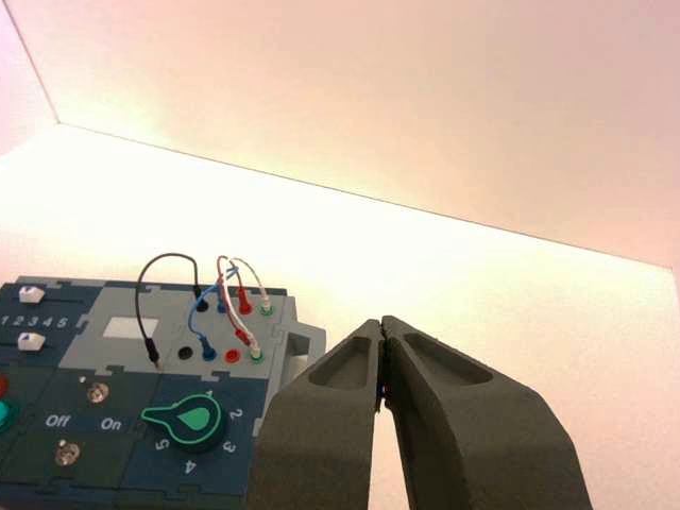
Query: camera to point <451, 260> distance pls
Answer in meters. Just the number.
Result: 0.636
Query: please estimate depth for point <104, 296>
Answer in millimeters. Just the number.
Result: 479
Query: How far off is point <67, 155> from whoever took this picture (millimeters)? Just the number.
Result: 831
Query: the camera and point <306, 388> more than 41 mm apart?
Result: yes
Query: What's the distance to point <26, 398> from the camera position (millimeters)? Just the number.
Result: 396
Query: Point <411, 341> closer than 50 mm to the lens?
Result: no
